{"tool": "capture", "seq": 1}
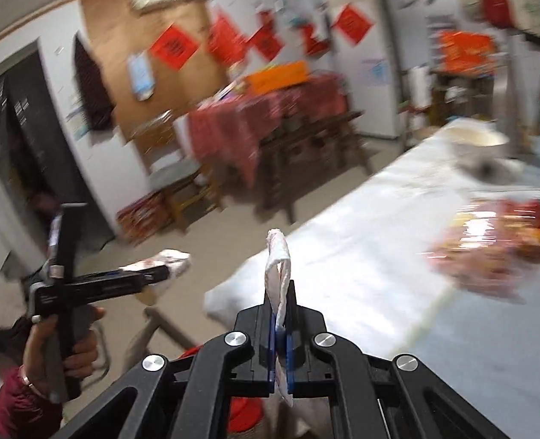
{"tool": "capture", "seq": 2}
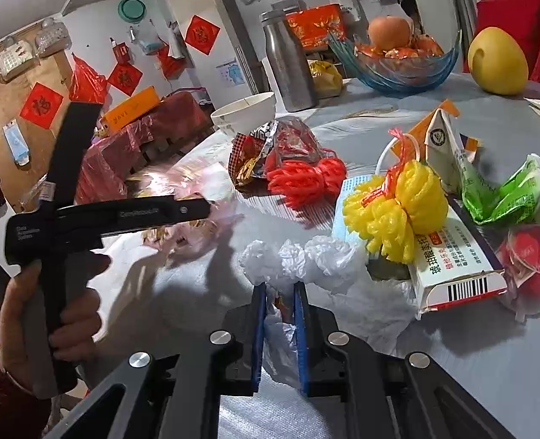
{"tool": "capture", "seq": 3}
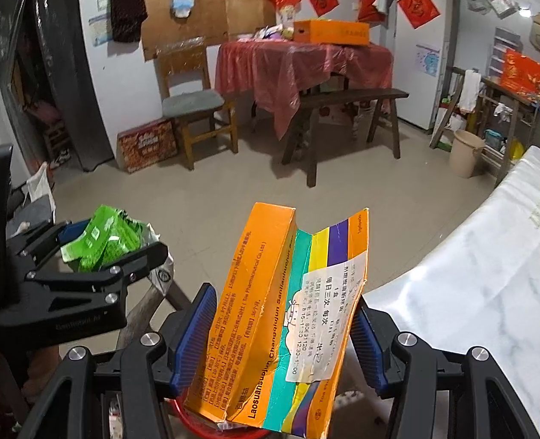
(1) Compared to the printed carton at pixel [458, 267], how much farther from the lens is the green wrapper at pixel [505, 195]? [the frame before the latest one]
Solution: 0.02 m
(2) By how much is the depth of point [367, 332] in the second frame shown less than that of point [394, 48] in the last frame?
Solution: 1.72 m
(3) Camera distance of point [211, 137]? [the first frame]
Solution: 1.65 m
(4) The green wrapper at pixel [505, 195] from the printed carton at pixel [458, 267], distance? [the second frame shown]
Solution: 0.07 m
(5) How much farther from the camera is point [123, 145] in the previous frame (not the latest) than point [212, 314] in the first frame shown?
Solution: 1.00 m
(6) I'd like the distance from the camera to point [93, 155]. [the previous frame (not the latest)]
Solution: 1.22 m
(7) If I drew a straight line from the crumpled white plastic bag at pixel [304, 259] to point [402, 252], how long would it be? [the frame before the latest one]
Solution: 0.04 m
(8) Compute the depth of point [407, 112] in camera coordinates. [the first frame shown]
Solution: 1.79 m
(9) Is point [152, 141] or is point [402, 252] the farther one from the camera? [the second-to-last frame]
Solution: point [152, 141]
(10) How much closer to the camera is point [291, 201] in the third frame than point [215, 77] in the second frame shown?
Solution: 0.87 m
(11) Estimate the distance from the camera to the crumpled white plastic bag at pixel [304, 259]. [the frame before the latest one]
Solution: 0.12 m
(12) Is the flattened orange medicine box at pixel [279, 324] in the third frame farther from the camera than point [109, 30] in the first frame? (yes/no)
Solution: no
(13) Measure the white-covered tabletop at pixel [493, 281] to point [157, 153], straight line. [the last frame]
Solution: 1.88 m
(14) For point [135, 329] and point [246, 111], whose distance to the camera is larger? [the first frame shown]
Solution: point [246, 111]
